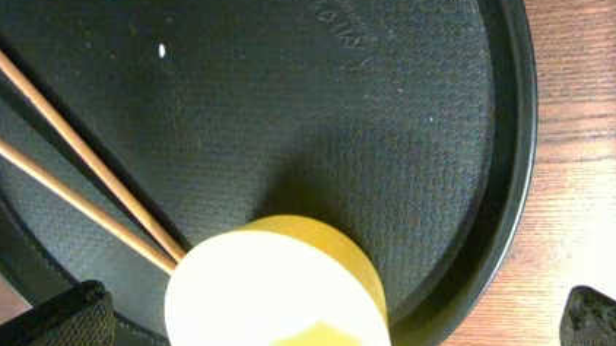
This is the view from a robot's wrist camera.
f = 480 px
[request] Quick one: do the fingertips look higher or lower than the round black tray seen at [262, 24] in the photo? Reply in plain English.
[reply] The fingertips are lower in the photo.
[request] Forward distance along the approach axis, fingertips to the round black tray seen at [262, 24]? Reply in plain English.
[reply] Moving straight along its axis, the tool tip reaches the level of the round black tray seen at [262, 24] after 168 mm.
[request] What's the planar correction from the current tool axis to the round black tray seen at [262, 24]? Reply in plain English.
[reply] The alignment correction needed for the round black tray seen at [262, 24] in the end effector's frame is 38 mm to the left and 23 mm up.
